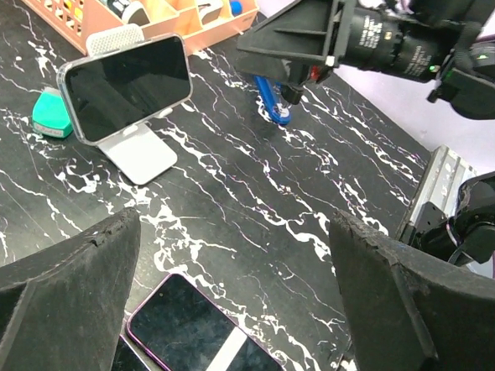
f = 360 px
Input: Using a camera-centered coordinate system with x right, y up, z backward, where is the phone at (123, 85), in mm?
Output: [-111, 84, -348]
